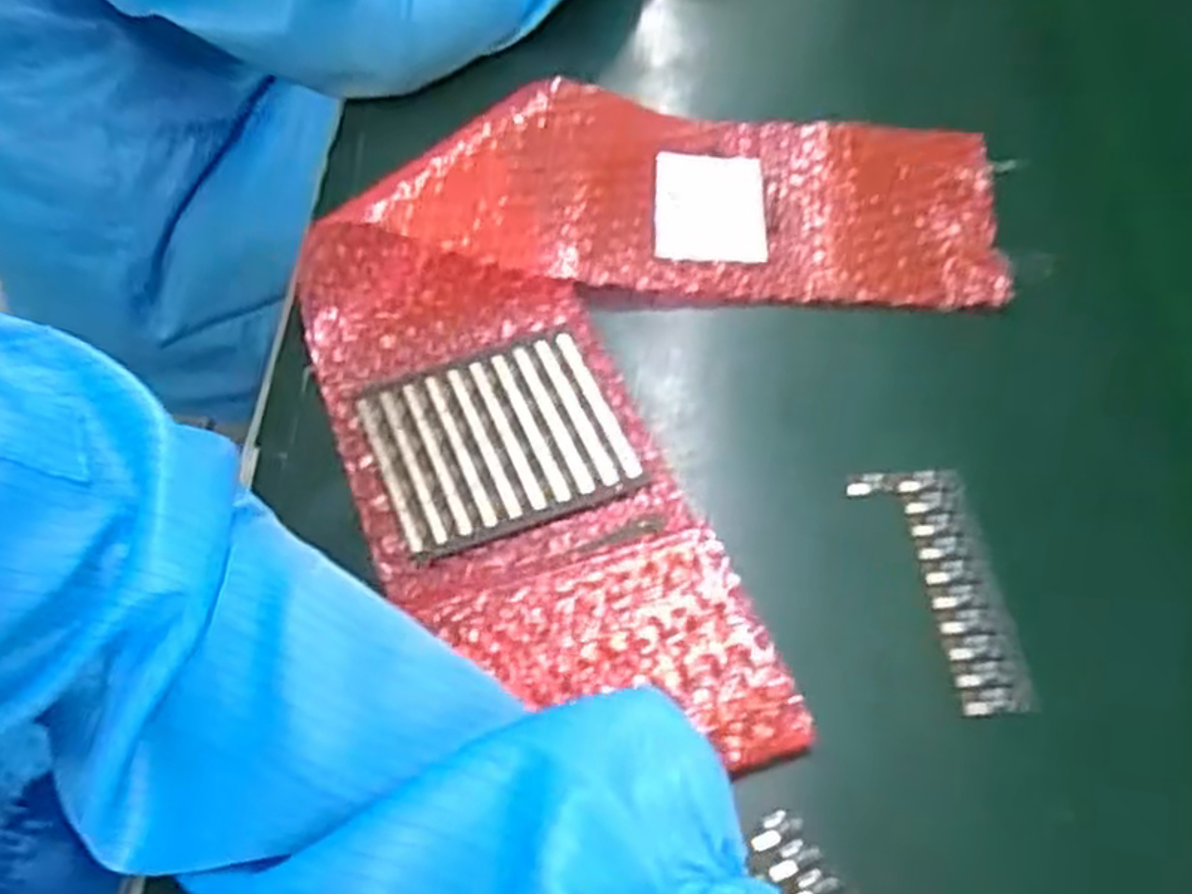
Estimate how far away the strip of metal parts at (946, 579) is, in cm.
37.5
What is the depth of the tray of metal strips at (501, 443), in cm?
41.8
